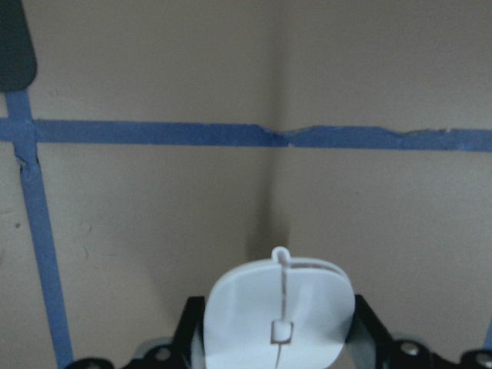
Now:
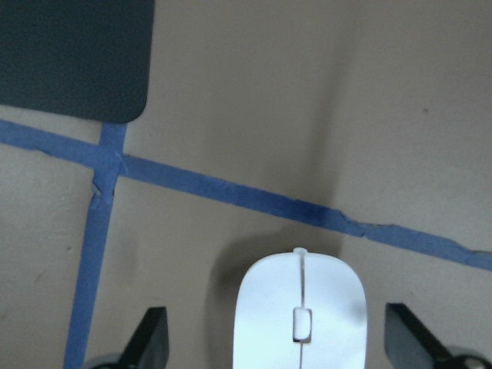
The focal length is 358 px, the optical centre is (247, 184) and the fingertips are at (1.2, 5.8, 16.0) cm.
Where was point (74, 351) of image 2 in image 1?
[56, 323]
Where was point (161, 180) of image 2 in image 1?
[77, 137]
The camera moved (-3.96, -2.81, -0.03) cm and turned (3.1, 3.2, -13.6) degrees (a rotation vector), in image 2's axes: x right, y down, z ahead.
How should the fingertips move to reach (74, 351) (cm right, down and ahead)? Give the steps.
Match in image 1: (56, 323)
Lens distortion: small
With the camera's turn undone = (56, 323) rotated by (-3.1, -3.2, 13.6) degrees = (-6, 296)
Parallax in x = -6 - 74 = -80 px
Pixels from centre = -6 - 247 = -253 px
Depth = (focal length · move right - pixels from centre · move ahead) / parallax = (358 · (-3.96) - (-253) · (-0.03)) / (-80) = (-1417.68 - 7.59) / (-80) = -1425.27 / (-80) = 17.8 cm
Right of the camera = (x - centre x) · depth / focal length = (74 - 247) · 17.8 / 358 = -8.6 cm
Down from the camera = (y - centre y) · depth / focal length = (351 - 184) · 17.8 / 358 = 8.3 cm
Offset = (right, down, depth) - fingertips = (-8.6, 8.3, 17.8) - (1.2, 5.8, 16.0) = (-9.8, 2.5, 1.8) cm
Would the fingertips close on that exact spot? no
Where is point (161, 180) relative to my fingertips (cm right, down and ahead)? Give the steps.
Match in image 1: (77, 137)
Lens distortion: small
With the camera's turn undone = (77, 137) rotated by (-3.1, -3.2, 13.6) degrees = (68, 114)
Parallax in x = 68 - 161 = -93 px
Pixels from centre = 68 - 247 = -179 px
Depth = (focal length · move right - pixels from centre · move ahead) / parallax = (358 · (-3.96) - (-179) · (-0.03)) / (-93) = (-1417.68 - 5.37) / (-93) = -1423.05 / (-93) = 15.3 cm
Right of the camera = (x - centre x) · depth / focal length = (161 - 247) · 15.3 / 358 = -3.7 cm
Down from the camera = (y - centre y) · depth / focal length = (180 - 184) · 15.3 / 358 = -0.2 cm
Offset = (right, down, depth) - fingertips = (-3.7, -0.2, 15.3) - (1.2, 5.8, 16.0) = (-4.9, -6.0, -0.7) cm
Would the fingertips close on that exact spot? no
